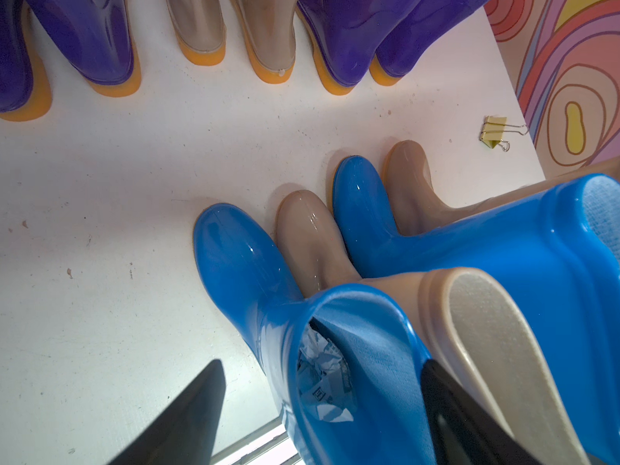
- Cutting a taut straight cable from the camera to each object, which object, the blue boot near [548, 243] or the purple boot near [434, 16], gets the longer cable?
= the purple boot
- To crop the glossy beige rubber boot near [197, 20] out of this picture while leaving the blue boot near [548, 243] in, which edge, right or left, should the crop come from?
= left
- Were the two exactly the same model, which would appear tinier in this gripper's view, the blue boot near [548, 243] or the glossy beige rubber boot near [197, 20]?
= the glossy beige rubber boot
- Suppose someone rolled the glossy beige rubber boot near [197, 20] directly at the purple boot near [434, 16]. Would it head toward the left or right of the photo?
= right
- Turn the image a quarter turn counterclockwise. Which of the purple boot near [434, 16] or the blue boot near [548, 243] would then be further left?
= the purple boot
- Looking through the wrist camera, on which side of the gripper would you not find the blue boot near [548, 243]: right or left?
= left
